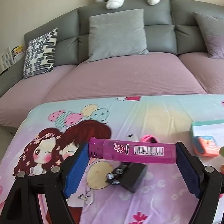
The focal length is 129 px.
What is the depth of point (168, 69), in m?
0.572
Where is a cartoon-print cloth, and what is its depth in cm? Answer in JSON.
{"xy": [148, 202], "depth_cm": 18.6}
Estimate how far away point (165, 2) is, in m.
0.738
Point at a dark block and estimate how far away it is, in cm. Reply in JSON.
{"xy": [134, 176], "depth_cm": 19.7}
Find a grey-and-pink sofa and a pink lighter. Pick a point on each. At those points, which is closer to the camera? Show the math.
Grey-and-pink sofa: at (131, 76), depth ≈ 53.9 cm
Pink lighter: at (131, 151), depth ≈ 10.4 cm
Depths: 10.4 < 53.9
Closer to the camera: pink lighter
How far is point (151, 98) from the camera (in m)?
0.410
